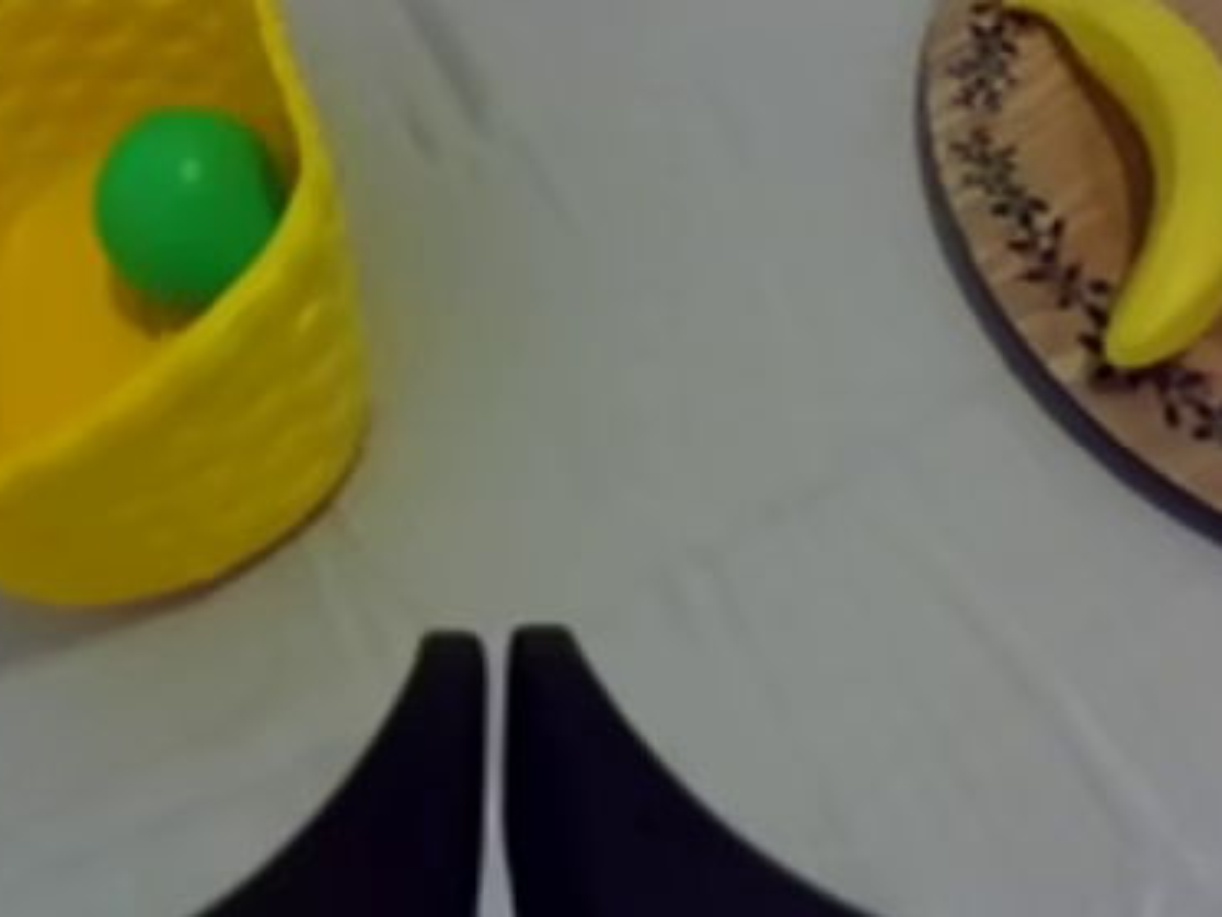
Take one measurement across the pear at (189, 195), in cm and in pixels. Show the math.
Real span ≈ 6.7 cm
Edges: (116, 269), (255, 130)
Span in pixels = √((255 - 116)² + (269 - 130)²) = 197 px
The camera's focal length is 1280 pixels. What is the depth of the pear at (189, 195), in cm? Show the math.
Depth = focal length · real span / span in pixels = 1280 · 6.7 / 197 = 43.5 cm
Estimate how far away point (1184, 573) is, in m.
0.321
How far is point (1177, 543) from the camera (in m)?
0.325
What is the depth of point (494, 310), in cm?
43.8
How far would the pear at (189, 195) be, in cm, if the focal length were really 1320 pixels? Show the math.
Depth = focal length · real span / span in pixels = 1320 · 6.7 / 197 = 44.9 cm
